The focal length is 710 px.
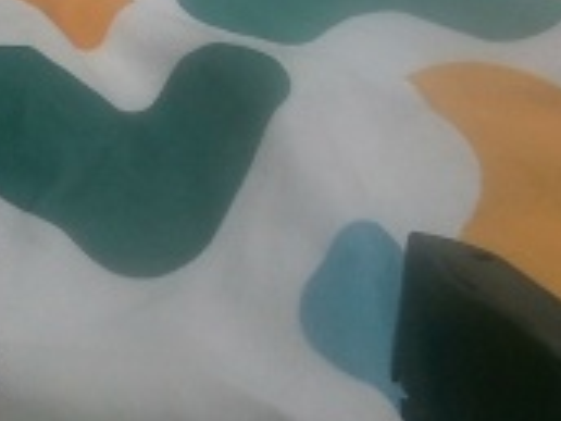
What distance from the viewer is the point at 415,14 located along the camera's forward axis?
0.277 metres

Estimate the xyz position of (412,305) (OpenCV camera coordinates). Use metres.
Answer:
(0.017, 0.013, 0.100)

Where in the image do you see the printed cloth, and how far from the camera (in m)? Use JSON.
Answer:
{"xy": [141, 393], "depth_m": 0.132}

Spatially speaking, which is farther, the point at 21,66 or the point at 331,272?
the point at 21,66

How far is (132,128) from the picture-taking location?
212mm

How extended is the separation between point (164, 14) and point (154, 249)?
0.392 ft

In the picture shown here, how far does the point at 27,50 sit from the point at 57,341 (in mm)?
108

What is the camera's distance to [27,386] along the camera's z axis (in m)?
0.125

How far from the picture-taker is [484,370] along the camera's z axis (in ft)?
0.287

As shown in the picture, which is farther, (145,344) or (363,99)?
(363,99)

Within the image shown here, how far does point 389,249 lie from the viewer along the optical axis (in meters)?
0.168

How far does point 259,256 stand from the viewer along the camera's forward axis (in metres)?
0.169

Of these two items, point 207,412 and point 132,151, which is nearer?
point 207,412

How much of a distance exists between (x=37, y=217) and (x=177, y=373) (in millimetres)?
66

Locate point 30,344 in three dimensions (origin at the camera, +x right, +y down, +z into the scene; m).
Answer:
(-0.054, 0.029, 0.146)

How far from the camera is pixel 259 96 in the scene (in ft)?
0.664

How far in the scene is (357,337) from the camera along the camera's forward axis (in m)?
0.148

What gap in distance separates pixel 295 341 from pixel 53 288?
59 millimetres
